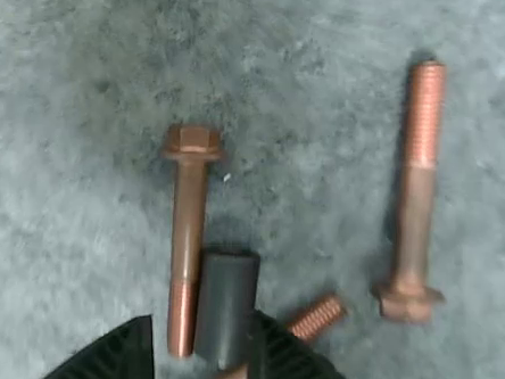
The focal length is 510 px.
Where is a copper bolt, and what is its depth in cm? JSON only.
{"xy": [191, 145], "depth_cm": 14.7}
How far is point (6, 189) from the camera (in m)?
0.170
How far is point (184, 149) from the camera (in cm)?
14.7
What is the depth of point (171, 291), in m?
0.165
